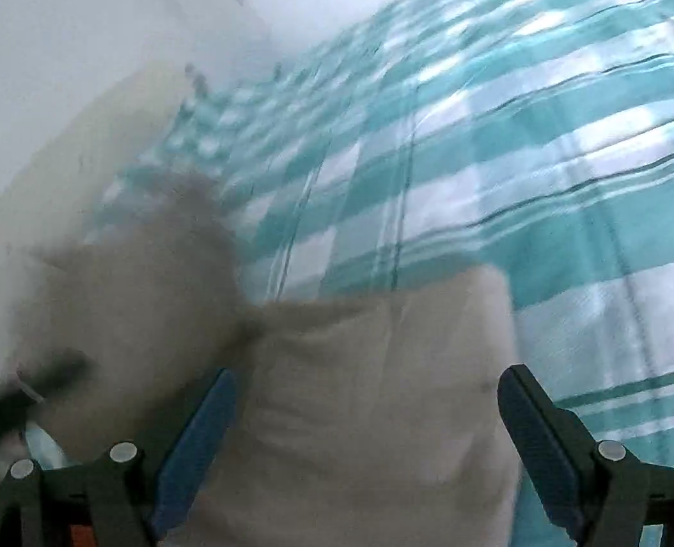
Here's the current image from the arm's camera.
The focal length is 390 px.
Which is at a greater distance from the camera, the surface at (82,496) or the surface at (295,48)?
Comparing how far the surface at (82,496) and the surface at (295,48) are from the camera, the farther is the surface at (295,48).

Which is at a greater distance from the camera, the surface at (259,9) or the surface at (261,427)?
Comparing how far the surface at (259,9) and the surface at (261,427) are from the camera, the farther is the surface at (259,9).

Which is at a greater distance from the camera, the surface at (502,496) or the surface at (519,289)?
Comparing how far the surface at (502,496) and the surface at (519,289) are from the camera, the farther is the surface at (519,289).

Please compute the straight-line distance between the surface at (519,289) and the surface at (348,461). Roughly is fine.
The vector from the surface at (519,289) to the surface at (348,461) has a length of 15 centimeters.

